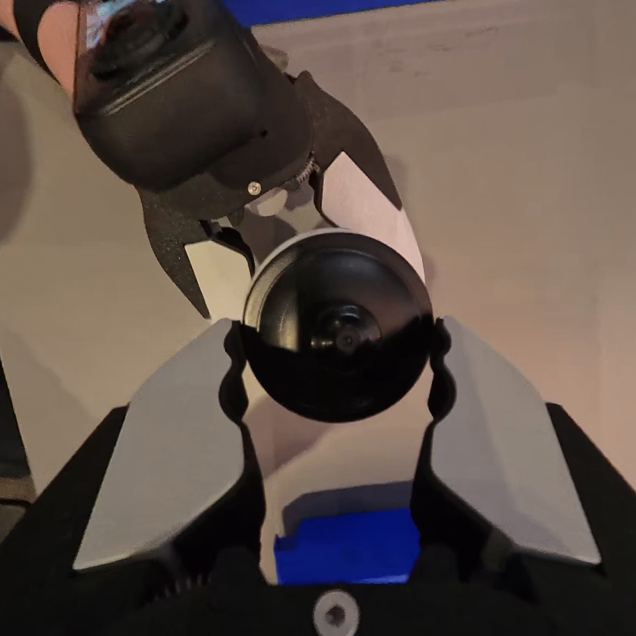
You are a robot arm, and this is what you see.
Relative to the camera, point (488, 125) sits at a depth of 32.7 cm.
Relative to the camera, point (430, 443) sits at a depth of 7.7 cm.
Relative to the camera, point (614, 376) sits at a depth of 34.3 cm.
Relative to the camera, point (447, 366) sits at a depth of 10.1 cm.
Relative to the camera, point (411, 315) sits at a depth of 12.7 cm.
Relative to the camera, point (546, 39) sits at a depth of 32.1 cm.
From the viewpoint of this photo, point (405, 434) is 35.0 cm away.
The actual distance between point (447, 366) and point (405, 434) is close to 27.1 cm.
